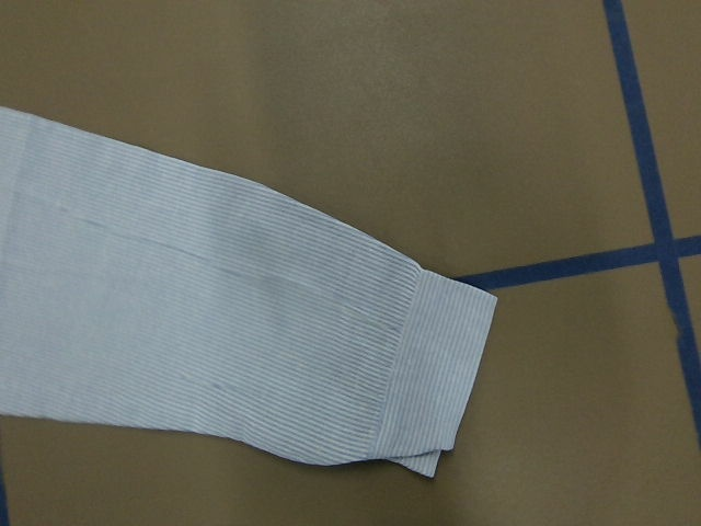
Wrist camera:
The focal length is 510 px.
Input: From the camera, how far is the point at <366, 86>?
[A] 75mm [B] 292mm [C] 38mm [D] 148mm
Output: [B]
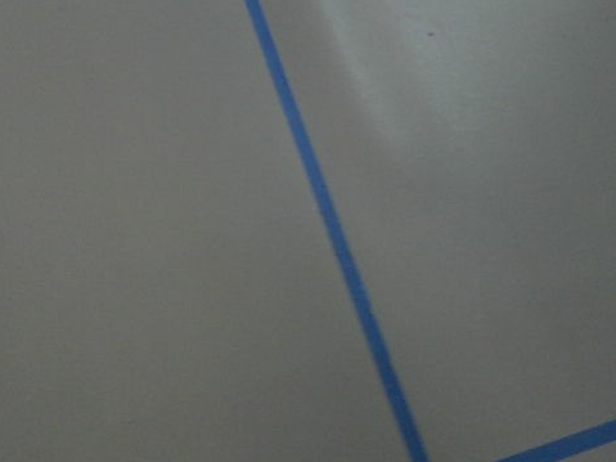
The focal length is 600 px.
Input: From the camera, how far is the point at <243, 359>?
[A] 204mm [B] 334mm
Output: [B]
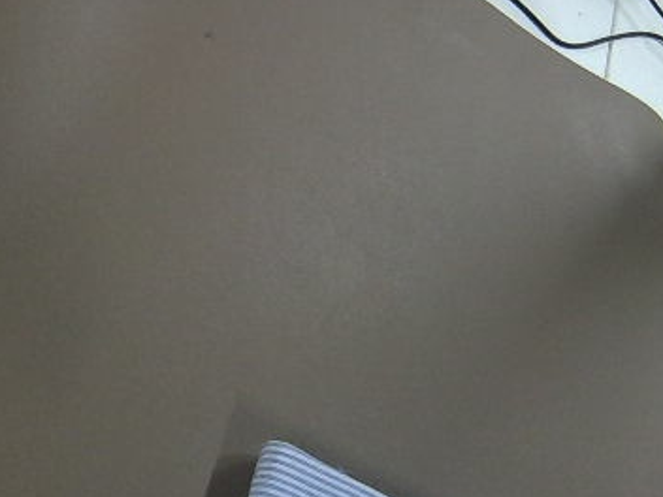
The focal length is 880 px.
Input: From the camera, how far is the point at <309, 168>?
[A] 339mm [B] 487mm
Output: [A]
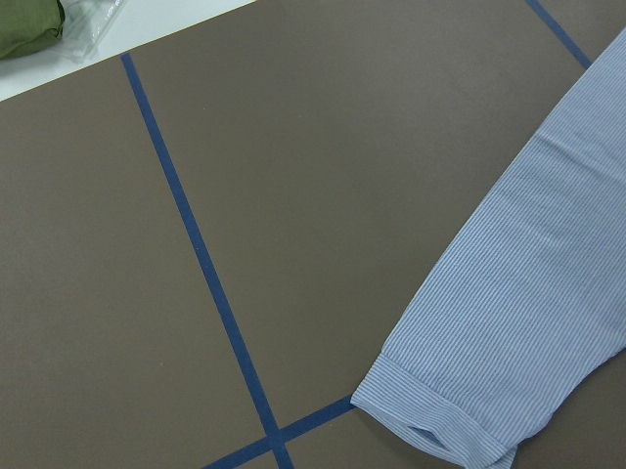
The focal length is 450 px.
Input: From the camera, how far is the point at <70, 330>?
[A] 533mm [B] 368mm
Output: [B]
